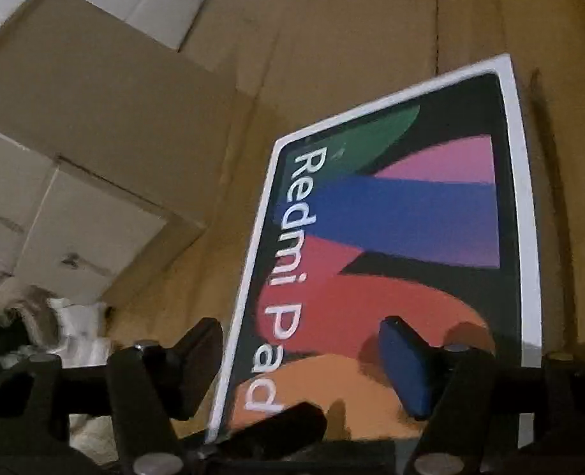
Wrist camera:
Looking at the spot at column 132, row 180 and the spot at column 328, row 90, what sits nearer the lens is the spot at column 328, row 90.
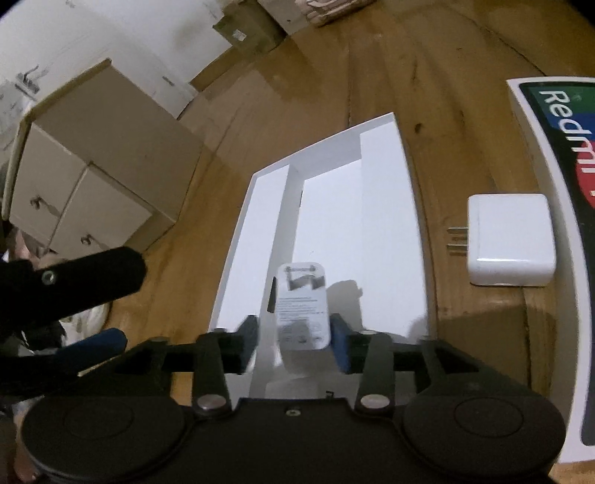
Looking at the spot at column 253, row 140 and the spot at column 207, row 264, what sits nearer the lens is the spot at column 207, row 264.
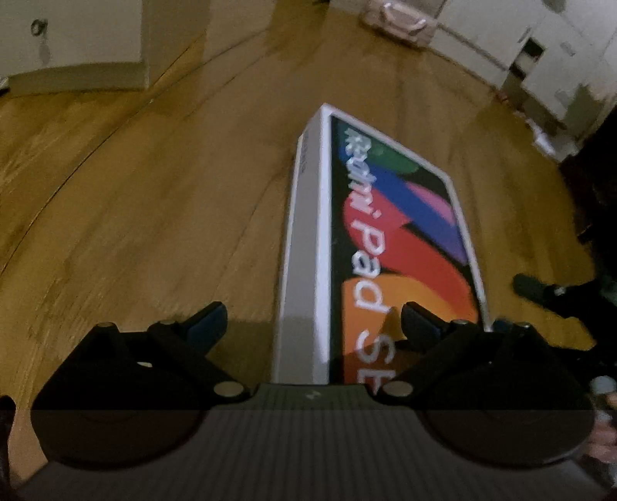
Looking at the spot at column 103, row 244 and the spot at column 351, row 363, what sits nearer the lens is the spot at column 351, row 363.
